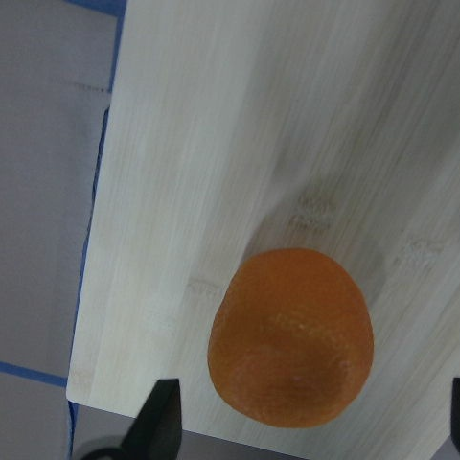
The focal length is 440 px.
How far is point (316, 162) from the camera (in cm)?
19.3
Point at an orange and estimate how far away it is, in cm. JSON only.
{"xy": [290, 352], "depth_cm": 16.0}
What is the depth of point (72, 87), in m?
0.188
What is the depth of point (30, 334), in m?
0.261
